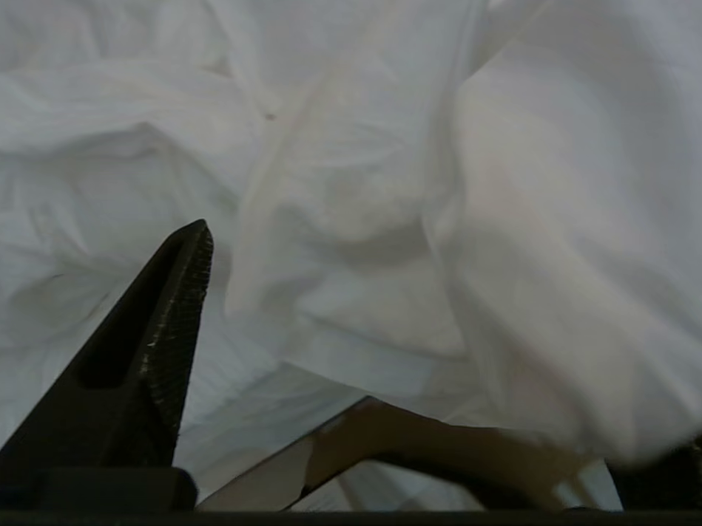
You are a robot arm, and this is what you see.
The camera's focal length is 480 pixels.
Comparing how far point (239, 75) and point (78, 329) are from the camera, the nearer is point (239, 75).
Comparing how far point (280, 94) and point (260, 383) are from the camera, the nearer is point (280, 94).
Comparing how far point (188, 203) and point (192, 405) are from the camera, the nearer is point (188, 203).
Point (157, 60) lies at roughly 46cm from the camera.
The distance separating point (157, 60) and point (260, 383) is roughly 34cm.
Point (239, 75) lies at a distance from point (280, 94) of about 6cm.
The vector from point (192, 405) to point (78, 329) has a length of 19cm.
